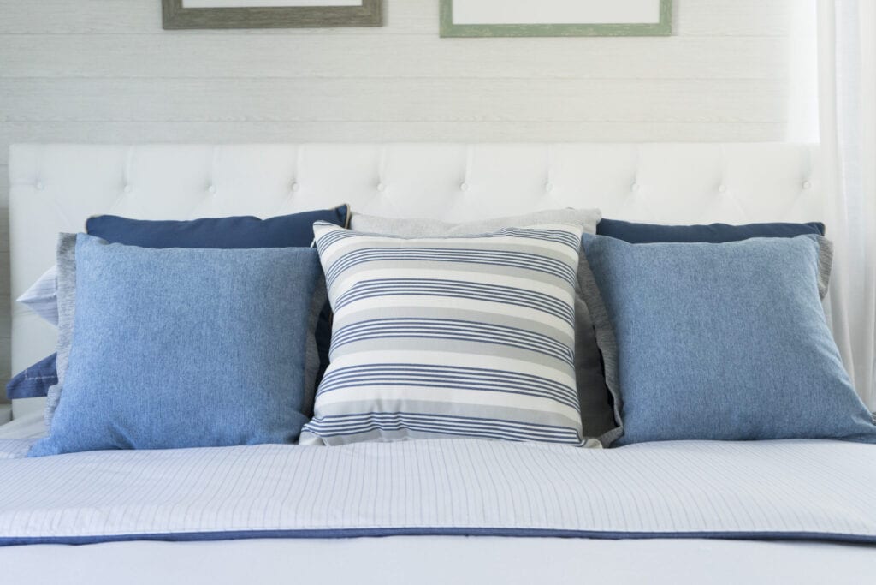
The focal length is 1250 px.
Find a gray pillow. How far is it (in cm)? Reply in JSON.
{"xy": [584, 332], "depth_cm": 248.0}
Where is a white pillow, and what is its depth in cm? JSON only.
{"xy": [43, 296], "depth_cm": 249.2}
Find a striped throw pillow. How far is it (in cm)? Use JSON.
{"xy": [449, 337], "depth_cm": 222.5}
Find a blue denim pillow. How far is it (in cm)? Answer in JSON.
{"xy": [187, 348], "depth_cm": 222.8}
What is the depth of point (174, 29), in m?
3.03
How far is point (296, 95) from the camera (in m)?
3.06
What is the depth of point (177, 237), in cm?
256.2
